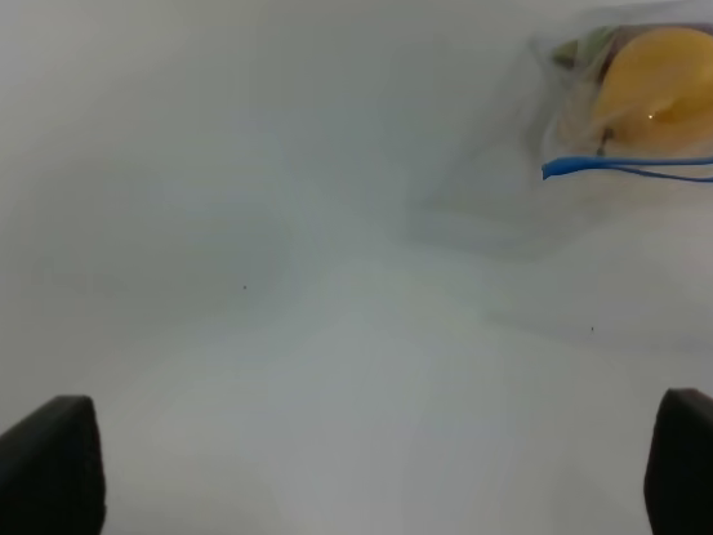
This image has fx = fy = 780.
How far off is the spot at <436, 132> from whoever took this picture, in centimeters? 49.8
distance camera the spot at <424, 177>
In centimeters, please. 47.7
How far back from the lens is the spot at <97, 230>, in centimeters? 44.3
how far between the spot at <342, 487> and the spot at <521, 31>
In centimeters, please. 34.9
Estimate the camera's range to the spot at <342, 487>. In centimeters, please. 36.1
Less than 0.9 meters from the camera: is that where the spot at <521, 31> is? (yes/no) Yes.
